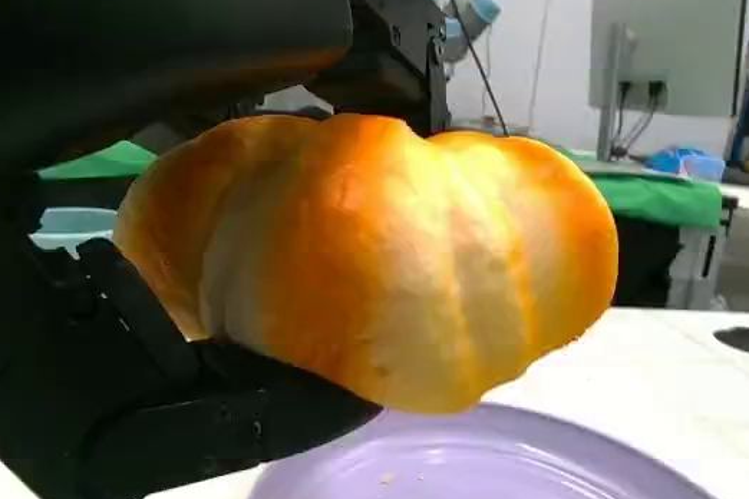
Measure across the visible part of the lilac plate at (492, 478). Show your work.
Physical size ≈ 18.7 cm
Edges: (261, 477), (680, 477)
Apparent size = 680 - 261 = 419 px
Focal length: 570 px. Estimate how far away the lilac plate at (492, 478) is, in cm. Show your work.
Depth = focal length · physical size / apparent size = 570 · 18.7 / 419 = 25.4 cm
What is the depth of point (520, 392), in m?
0.381
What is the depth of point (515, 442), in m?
0.294
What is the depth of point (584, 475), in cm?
27.3
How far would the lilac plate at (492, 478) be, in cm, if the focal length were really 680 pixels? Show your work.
Depth = focal length · physical size / apparent size = 680 · 18.7 / 419 = 30.3 cm
